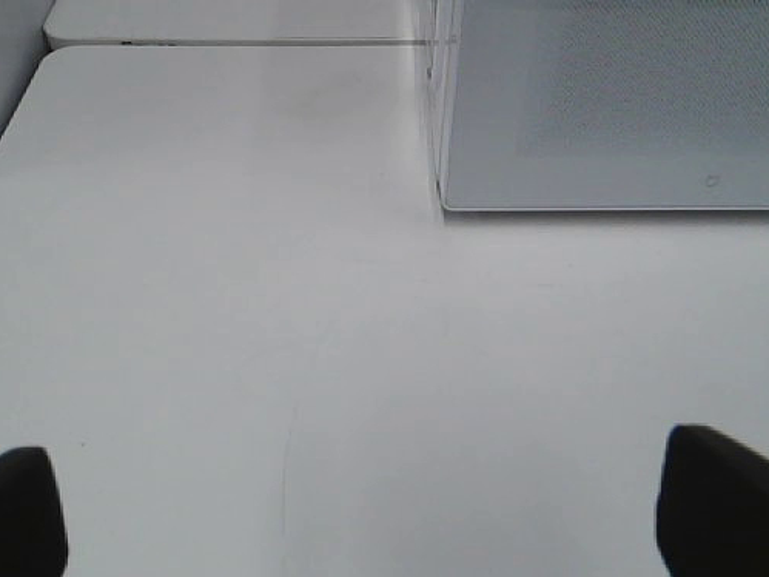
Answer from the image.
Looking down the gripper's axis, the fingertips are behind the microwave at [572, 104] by 38 cm.
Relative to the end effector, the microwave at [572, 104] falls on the right.
